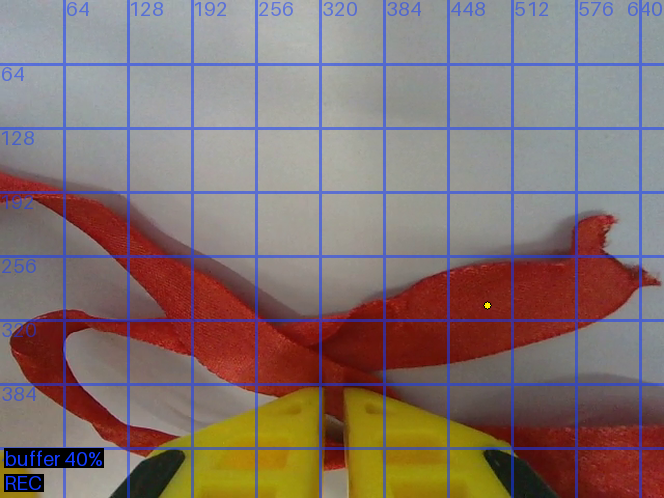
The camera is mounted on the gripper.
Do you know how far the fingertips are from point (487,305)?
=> 0.041 metres
